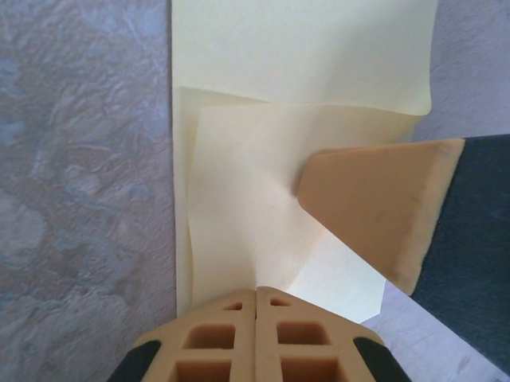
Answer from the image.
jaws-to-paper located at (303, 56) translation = 0.5 in to the right; 2.7 in up; 0.9 in forward
